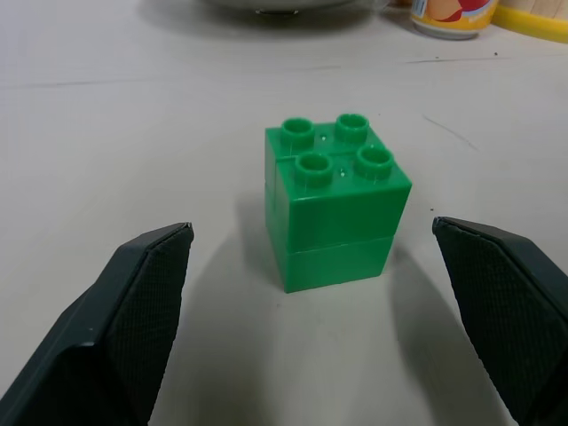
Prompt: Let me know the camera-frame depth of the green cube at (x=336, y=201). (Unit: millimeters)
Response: 87

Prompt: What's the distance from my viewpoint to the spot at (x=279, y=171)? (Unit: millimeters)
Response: 91

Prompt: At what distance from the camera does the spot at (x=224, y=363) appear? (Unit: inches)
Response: 3.6

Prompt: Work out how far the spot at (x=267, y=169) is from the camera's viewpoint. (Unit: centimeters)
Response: 10.5

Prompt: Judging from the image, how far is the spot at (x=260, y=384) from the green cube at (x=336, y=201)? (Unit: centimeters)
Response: 5.0

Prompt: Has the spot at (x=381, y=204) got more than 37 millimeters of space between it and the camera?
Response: yes

